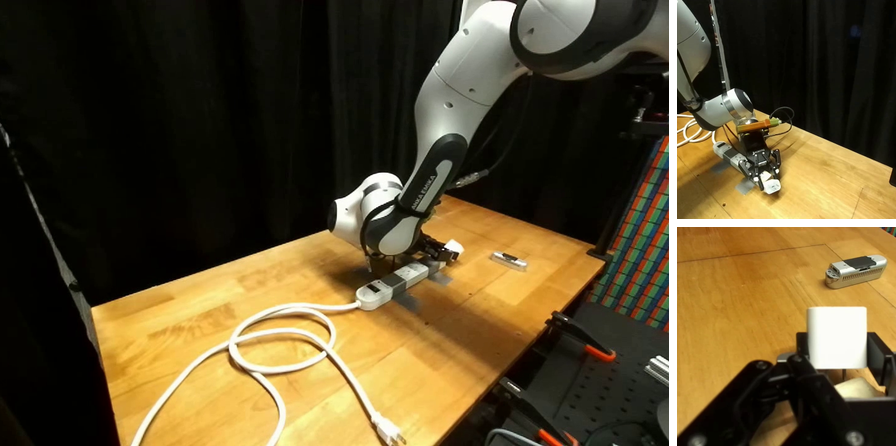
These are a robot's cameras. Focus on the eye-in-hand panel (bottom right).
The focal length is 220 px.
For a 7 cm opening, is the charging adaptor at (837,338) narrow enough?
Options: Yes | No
Yes
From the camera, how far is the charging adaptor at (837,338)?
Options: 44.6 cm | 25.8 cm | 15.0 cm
15.0 cm
